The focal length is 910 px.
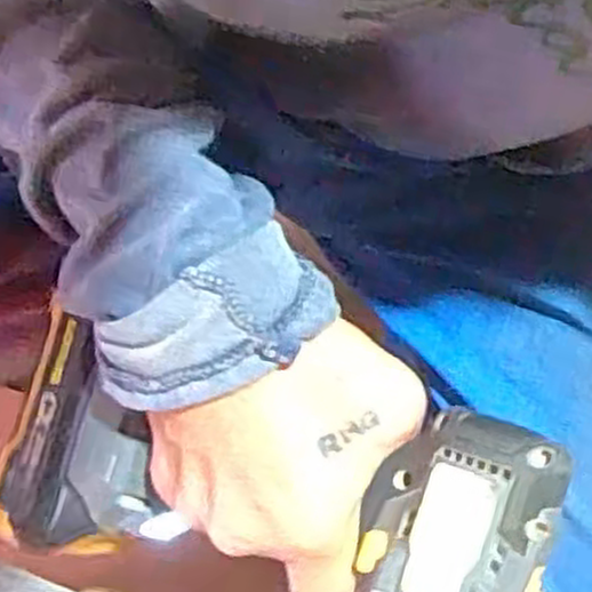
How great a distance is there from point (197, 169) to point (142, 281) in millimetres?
41

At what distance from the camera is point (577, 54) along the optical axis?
29.1 centimetres

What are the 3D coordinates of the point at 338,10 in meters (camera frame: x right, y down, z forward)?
(0.015, -0.092, 0.314)

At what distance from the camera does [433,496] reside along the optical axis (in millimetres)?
304

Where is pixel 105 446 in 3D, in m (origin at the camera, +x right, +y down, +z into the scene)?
(-0.073, 0.060, 0.369)

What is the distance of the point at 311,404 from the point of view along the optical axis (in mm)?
316

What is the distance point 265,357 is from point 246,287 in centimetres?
2.3

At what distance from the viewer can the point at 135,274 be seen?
1.034ft

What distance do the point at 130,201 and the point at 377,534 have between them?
0.460 feet

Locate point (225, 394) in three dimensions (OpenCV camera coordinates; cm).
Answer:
(-2.3, 3.4, 31.4)

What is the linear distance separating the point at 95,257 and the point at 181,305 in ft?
0.13

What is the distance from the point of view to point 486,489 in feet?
0.97

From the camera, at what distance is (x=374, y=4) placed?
0.31 metres

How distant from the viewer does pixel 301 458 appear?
31.1 cm

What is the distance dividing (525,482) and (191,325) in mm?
121

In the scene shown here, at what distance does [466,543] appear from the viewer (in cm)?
29.5

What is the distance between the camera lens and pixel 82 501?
1.216 feet

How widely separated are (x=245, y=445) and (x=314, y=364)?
0.04 meters
